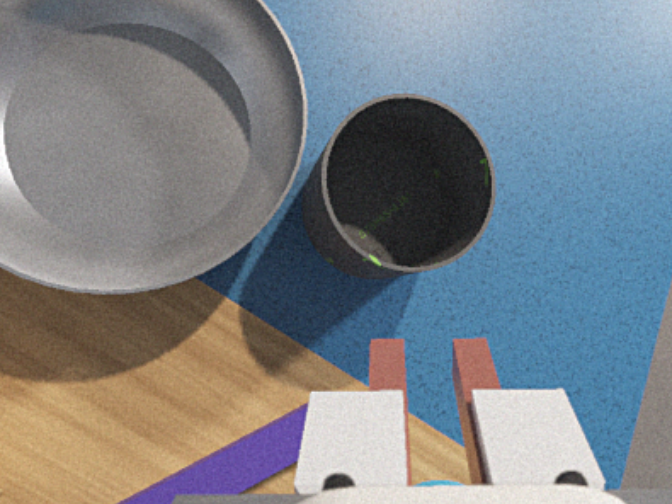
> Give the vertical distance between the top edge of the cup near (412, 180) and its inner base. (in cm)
5.1 cm.
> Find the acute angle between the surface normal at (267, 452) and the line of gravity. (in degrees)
0 deg.
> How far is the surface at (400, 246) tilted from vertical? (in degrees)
90 deg.
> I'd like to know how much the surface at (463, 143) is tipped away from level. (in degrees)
90 deg.
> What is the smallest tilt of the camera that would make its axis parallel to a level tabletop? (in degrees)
79 deg.
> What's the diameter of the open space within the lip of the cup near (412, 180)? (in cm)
5.9 cm.
